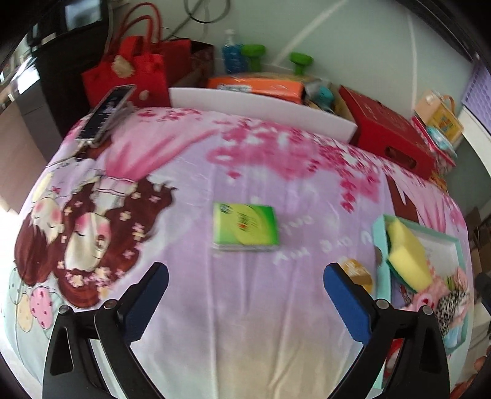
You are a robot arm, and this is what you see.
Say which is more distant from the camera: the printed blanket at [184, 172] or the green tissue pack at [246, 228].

The printed blanket.

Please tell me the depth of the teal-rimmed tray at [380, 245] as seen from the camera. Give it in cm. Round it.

About 20 cm.

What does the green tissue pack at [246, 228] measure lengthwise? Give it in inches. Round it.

About 3 in.

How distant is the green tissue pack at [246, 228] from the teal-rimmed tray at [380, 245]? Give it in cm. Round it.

About 18 cm.

